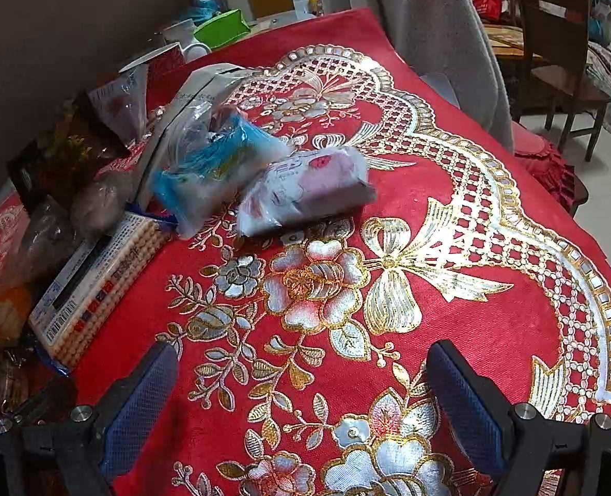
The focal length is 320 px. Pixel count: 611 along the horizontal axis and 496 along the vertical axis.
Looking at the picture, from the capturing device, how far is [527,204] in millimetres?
154

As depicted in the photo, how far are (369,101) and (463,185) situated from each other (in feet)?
0.454

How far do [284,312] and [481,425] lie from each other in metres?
0.098

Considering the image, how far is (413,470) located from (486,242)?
4.44 inches

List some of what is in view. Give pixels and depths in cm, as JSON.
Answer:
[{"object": "pink-white packet", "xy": [306, 190], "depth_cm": 16.4}, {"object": "grey blanket", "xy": [424, 10], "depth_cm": 27.4}]

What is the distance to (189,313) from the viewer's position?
0.153 m

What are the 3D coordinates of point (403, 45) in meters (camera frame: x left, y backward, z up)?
(-0.124, -0.327, 0.255)

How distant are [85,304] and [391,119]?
9.94 inches

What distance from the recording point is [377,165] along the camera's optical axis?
0.200m

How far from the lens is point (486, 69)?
28.4 centimetres

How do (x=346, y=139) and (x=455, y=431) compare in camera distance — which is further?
(x=346, y=139)

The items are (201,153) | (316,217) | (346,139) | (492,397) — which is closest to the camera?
(492,397)

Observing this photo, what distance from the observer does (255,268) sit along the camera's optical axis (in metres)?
0.164

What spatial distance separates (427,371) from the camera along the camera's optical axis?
0.110 meters

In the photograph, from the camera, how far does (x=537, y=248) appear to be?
0.436ft

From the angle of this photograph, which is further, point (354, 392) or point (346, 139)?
point (346, 139)

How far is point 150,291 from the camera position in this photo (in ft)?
0.550

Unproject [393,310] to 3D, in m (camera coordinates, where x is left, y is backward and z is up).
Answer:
(-0.038, -0.132, -0.027)
